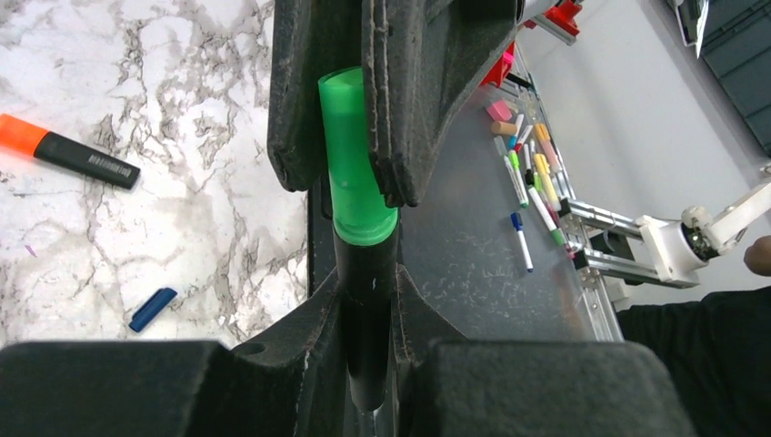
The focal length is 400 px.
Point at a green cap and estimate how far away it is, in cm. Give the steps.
Pixel: (365, 218)
Edge pixels: (329, 75), (372, 244)
Apparent size = sqrt((372 - 329)^2 + (244 - 75)^2) = 174 px
Physical size ≈ 3.9 cm
Distance = focal length * physical size / apparent size = 400 * 3.9 / 174 = 9.0 cm
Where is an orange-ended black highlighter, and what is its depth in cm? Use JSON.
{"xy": [27, 138], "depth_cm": 32.6}
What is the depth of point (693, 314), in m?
0.912
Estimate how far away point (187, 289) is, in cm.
35.6
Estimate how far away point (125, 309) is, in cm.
32.4
